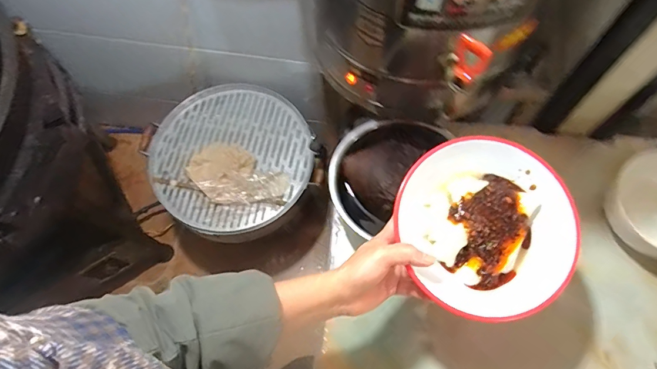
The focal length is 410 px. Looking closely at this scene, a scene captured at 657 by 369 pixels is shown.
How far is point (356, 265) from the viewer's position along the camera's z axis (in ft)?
1.43

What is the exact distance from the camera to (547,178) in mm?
477

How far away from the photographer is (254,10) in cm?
103.9

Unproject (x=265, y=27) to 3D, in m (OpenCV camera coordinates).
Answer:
(-0.166, -0.417, 1.091)

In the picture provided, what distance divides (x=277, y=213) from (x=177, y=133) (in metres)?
0.39

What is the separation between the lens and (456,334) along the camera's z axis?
1.890ft

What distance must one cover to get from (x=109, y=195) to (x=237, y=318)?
3.938 feet

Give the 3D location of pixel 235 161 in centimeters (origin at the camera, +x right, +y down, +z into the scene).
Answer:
(-25.8, -6.4, 113.8)

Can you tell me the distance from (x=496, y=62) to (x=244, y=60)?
857 millimetres

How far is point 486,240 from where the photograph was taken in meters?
0.46

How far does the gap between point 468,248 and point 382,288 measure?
108 mm

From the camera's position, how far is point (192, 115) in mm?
1211

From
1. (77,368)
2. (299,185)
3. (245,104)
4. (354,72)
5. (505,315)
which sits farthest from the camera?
(245,104)

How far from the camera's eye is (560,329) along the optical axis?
0.56 meters

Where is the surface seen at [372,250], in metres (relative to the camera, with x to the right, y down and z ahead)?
(0.047, 0.070, 0.437)

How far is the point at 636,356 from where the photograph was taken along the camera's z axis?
1.872 feet

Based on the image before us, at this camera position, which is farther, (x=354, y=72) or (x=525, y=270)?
(x=354, y=72)

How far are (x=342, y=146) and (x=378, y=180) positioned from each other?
7.6 cm

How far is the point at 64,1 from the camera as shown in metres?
1.11

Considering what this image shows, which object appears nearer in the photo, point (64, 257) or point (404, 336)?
point (404, 336)

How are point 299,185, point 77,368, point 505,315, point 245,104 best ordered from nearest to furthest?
point 77,368, point 505,315, point 299,185, point 245,104

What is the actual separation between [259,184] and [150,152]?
13.41 inches
